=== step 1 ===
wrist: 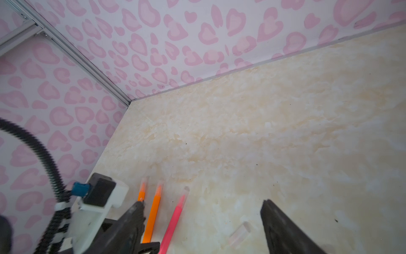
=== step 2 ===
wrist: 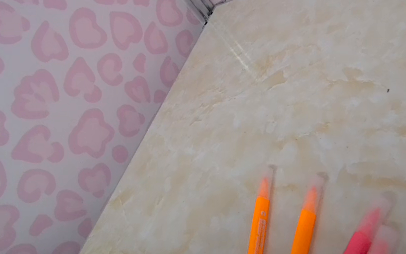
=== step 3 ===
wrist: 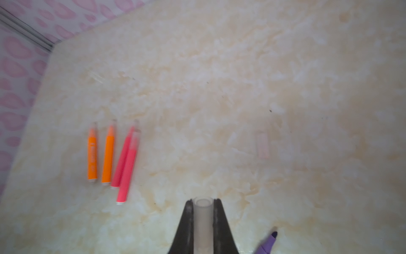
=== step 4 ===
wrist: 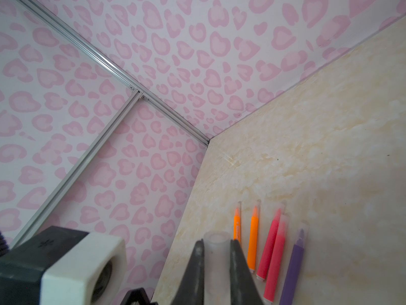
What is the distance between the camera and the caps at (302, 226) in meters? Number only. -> 0.279
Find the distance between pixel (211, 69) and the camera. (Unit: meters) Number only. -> 0.622
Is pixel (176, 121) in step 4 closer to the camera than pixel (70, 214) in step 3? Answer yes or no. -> no
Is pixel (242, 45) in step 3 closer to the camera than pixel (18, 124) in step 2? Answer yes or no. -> yes
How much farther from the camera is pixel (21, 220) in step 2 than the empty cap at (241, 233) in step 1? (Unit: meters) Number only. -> 0.353
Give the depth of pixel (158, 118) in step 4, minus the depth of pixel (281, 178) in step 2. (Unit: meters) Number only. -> 0.481
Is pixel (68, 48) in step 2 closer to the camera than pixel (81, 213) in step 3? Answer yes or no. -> no
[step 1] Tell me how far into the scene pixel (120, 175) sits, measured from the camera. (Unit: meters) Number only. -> 0.469
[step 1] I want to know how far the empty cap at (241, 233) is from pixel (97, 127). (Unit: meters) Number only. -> 0.727
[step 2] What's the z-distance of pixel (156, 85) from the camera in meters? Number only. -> 0.756
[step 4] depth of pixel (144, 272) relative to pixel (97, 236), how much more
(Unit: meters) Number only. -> 0.545
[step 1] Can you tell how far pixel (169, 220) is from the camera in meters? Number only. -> 0.313
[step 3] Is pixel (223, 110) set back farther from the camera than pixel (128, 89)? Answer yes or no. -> no
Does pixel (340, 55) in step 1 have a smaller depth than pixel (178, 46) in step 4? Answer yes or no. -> yes
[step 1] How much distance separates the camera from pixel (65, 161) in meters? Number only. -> 0.565
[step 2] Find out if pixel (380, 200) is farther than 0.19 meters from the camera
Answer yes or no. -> yes
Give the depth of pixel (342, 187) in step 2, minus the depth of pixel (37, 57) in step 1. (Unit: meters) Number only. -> -0.208
